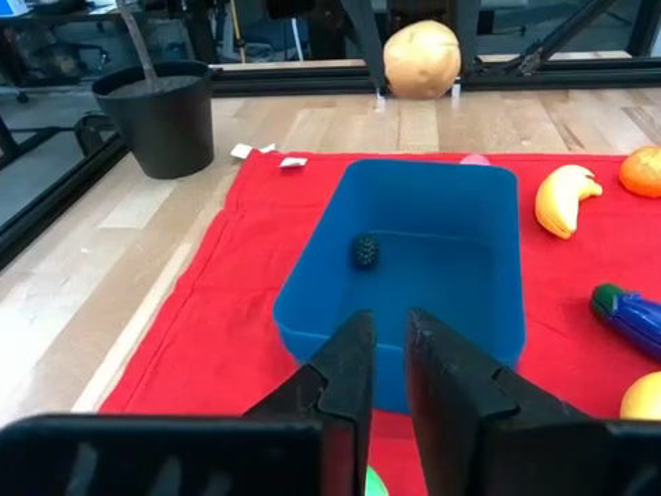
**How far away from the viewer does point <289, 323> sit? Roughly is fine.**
Roughly 24 centimetres.

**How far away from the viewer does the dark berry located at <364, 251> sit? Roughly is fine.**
Roughly 34 centimetres.

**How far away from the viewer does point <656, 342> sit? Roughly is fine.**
Roughly 25 centimetres.

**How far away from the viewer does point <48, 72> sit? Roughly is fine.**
Roughly 352 centimetres.

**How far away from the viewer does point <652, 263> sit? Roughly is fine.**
Roughly 32 centimetres.

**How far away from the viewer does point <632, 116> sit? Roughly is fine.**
Roughly 53 centimetres.

